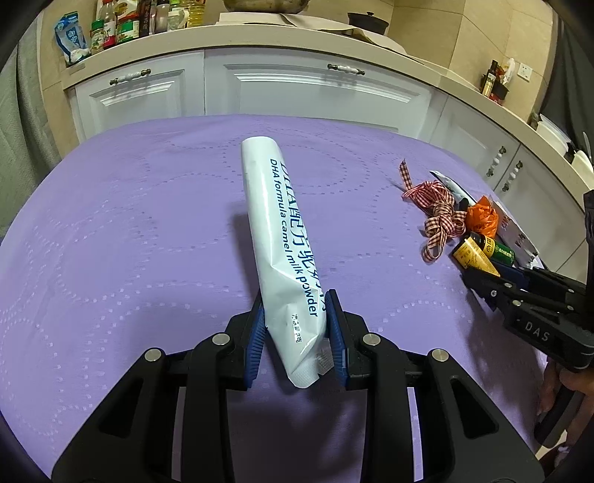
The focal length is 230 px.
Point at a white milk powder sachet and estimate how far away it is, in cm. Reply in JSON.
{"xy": [287, 274], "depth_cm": 10.2}
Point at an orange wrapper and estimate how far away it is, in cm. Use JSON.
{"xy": [481, 217], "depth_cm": 17.3}
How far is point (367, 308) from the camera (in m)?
0.135
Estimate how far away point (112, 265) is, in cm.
12.3
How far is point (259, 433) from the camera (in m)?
0.080
